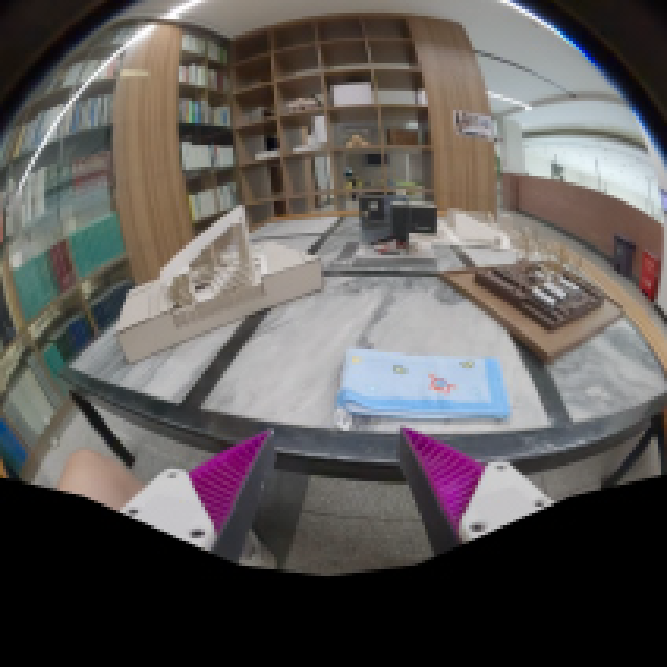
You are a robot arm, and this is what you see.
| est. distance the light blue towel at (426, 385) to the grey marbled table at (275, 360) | 0.9 feet |
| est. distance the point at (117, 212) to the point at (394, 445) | 6.6 feet |
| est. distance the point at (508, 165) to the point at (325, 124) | 18.7 feet |
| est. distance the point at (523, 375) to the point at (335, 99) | 10.5 feet |
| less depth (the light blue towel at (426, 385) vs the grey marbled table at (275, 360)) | the light blue towel |
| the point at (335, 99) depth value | 7.2 feet |
